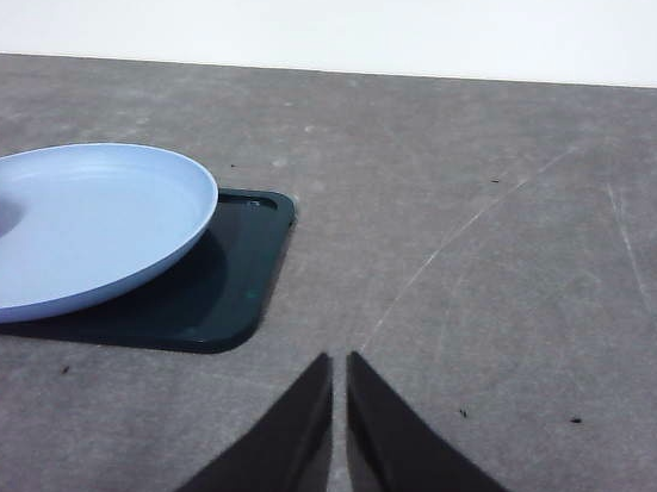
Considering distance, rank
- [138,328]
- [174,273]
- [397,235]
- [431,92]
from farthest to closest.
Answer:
[431,92] > [397,235] > [174,273] > [138,328]

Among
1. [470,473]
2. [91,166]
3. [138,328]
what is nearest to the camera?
[470,473]

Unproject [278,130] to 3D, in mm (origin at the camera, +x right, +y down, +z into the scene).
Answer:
(-50, -116, 542)

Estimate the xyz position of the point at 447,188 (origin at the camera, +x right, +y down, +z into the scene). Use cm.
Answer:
(10.0, -4.8, 44.8)

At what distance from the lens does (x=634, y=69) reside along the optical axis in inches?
26.48

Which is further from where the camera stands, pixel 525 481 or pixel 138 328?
pixel 138 328

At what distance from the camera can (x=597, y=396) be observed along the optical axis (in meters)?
0.269

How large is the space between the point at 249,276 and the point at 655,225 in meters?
0.306

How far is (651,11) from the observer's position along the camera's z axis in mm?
634

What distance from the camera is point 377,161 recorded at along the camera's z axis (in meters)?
0.489

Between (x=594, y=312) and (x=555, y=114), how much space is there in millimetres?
344

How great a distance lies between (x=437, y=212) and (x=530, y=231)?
6.9 centimetres

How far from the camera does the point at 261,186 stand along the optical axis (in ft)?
1.454

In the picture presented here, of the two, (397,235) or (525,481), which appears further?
(397,235)

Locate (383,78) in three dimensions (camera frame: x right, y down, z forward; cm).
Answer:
(7.1, -21.7, 69.2)

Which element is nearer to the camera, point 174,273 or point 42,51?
point 174,273

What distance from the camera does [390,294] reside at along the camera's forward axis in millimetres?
331

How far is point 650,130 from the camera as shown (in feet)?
1.853

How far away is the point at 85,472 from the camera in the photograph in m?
0.229

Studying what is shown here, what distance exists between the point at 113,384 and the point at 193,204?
0.465ft

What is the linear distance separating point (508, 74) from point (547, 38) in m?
0.060

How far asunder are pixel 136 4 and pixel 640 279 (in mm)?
650

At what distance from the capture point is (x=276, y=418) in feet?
0.300
